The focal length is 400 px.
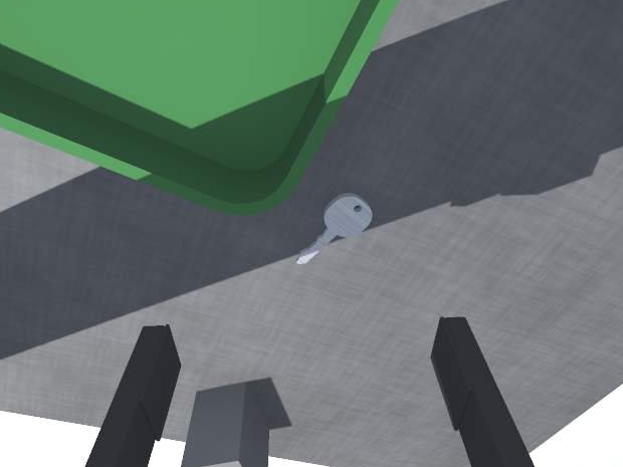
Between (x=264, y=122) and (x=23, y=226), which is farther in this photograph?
(x=23, y=226)

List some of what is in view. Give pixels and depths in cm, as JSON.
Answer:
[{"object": "key", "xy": [340, 222], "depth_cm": 20.1}, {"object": "block", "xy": [226, 433], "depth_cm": 24.6}]

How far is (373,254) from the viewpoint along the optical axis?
0.218 m

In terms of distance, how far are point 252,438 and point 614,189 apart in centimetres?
25.4

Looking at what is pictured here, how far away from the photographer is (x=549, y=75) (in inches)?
6.65

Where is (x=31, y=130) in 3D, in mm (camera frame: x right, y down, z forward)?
(-95, -35, 138)

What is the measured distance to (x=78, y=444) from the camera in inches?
12.10

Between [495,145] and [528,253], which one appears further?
[528,253]

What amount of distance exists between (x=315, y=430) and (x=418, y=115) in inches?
9.75

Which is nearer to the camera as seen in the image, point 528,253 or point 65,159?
point 65,159

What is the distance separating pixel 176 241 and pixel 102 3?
0.350 ft

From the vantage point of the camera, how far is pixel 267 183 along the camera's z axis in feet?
0.548

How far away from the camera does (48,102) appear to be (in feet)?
0.500

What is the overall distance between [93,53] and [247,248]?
108 mm

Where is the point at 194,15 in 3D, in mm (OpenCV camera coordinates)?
(-43, -80, 147)

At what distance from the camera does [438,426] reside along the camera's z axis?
1.039 ft

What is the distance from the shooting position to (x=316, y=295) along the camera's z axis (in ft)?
0.762

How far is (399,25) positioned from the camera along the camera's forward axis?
0.510ft
